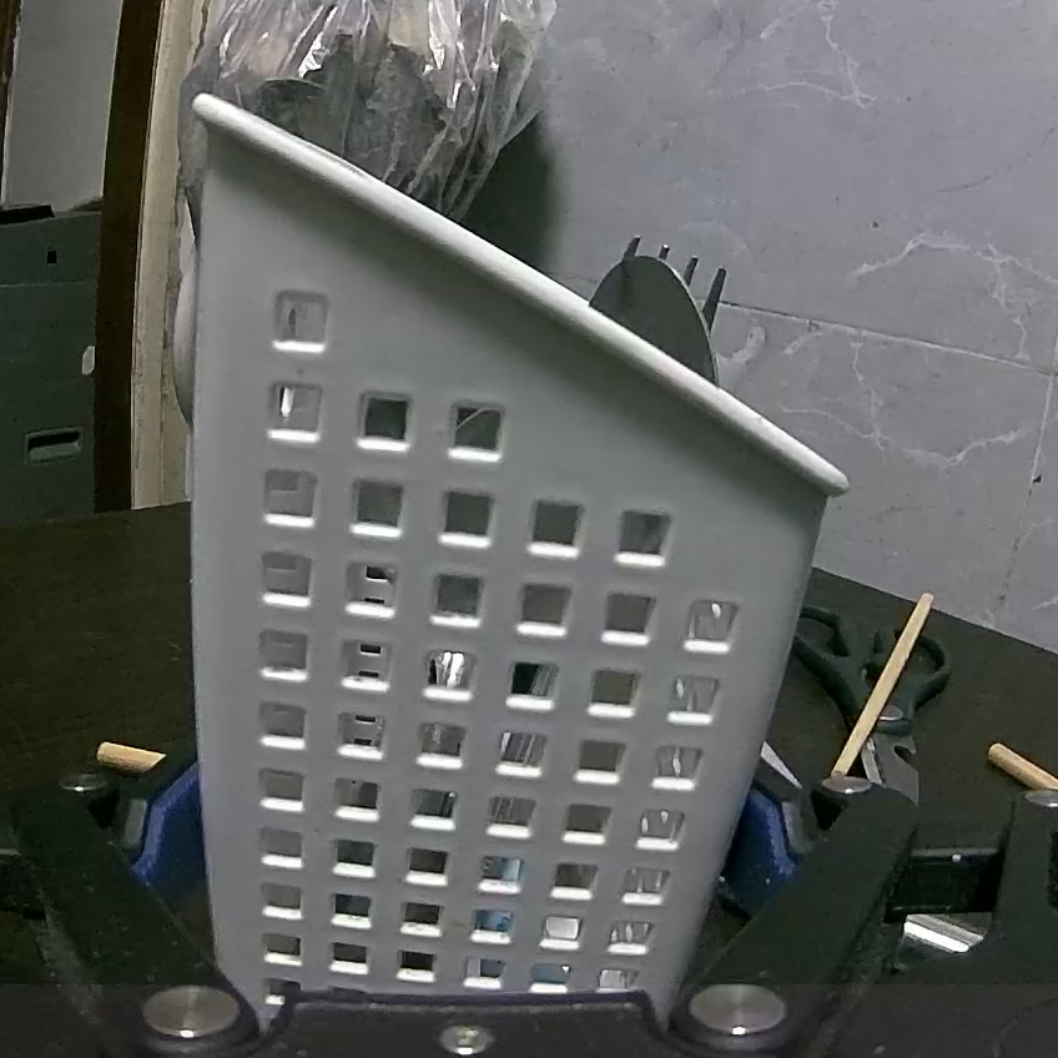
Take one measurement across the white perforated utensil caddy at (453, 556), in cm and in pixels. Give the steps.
Physical span ≈ 6.6 cm
Edge pixels: (192, 554), (809, 561)
Span in the image = √((809 − 192)² + (561 − 554)²) = 617 px
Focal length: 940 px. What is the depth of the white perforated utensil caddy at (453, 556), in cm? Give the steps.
Depth = focal length × physical span ÷ span in the image = 940 × 6.6 ÷ 617 = 10.1 cm
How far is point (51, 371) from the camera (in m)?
1.035
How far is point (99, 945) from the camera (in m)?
0.068
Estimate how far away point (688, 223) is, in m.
0.549
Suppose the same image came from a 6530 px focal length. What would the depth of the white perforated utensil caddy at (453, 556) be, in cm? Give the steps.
Depth = focal length × physical span ÷ span in the image = 6530 × 6.6 ÷ 617 = 69.9 cm
